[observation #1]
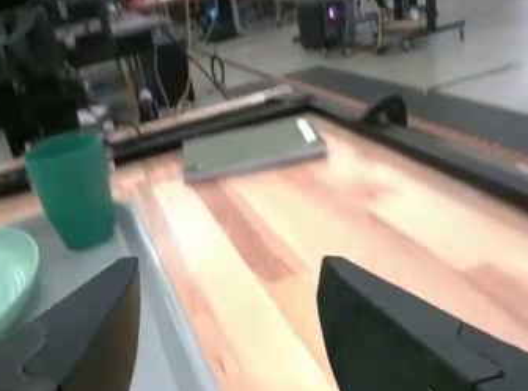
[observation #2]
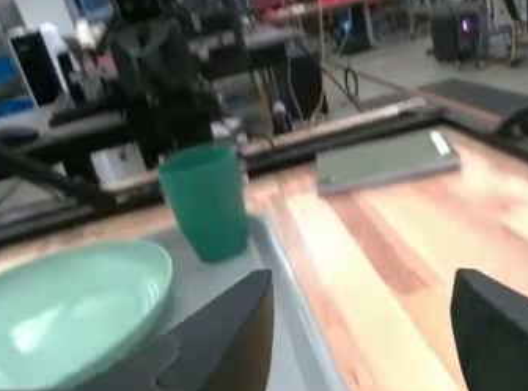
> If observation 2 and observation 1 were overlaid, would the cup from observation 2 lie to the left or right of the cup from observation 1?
Right
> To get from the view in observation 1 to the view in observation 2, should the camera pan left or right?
Left
